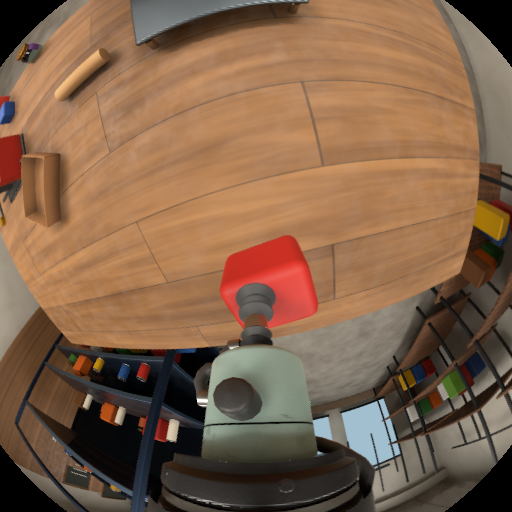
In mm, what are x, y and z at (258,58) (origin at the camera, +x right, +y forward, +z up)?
(4, 173, 289)

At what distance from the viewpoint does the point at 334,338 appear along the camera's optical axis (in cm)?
180.1

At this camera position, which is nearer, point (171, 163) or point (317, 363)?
point (171, 163)

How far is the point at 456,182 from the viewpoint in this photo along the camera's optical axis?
246mm

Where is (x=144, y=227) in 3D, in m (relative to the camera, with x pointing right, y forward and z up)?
(-0.202, 0.305, 0.052)

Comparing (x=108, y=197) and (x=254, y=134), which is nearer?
(x=254, y=134)

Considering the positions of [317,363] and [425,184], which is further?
[317,363]

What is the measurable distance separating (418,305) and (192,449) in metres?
2.73

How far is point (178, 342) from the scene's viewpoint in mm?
473

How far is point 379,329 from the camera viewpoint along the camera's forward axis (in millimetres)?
1795

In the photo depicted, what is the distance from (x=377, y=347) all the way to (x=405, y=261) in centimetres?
242.8

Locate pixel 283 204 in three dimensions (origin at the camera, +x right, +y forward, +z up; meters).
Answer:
(0.043, 0.292, 0.081)

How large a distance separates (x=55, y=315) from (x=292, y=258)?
38.99 inches

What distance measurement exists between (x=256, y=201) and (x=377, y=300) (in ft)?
1.25

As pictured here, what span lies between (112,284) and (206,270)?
260 mm

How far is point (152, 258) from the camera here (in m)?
0.34

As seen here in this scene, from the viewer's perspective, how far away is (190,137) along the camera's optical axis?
23.6 cm

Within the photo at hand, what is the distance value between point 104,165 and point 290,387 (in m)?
0.40

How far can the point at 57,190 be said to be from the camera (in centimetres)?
23.9

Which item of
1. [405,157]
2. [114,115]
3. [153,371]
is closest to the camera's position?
[114,115]

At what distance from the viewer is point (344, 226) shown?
31.0 centimetres

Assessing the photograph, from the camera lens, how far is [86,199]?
10.52 inches

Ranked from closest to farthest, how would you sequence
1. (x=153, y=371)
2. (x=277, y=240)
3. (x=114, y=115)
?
(x=277, y=240)
(x=114, y=115)
(x=153, y=371)
